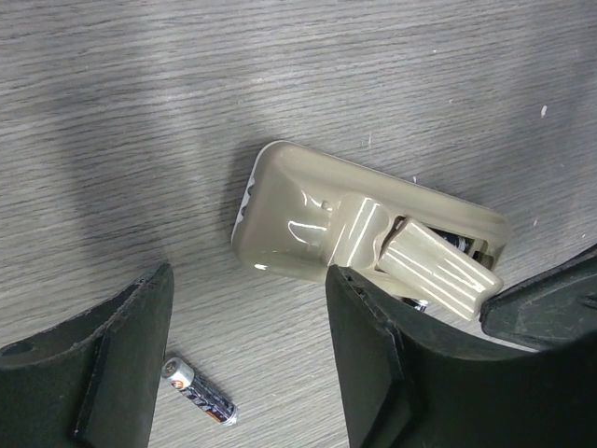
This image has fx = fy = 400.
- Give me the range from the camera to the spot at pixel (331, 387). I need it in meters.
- 0.208 m
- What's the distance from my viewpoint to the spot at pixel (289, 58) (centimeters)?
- 14.4 cm
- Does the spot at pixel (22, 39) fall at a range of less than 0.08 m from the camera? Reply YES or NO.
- NO
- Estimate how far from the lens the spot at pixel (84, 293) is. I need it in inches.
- 5.4 in
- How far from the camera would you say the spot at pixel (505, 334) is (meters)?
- 0.174 m
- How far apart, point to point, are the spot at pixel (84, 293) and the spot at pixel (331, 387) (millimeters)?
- 131 mm
